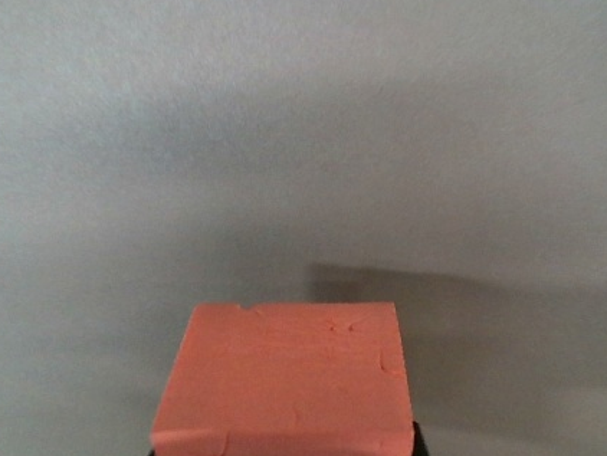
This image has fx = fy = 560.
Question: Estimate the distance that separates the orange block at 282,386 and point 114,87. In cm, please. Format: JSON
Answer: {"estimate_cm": 13}

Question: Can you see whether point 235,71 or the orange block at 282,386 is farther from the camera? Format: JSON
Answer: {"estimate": "point 235,71"}

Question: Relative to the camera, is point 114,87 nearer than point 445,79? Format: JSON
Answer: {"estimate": false}

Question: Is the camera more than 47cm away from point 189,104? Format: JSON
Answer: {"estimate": false}

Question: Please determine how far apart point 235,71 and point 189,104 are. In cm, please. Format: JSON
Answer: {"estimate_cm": 2}

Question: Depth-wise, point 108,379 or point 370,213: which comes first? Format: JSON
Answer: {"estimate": "point 370,213"}

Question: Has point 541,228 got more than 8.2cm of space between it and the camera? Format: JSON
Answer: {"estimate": true}

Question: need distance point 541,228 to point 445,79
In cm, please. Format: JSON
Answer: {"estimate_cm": 6}

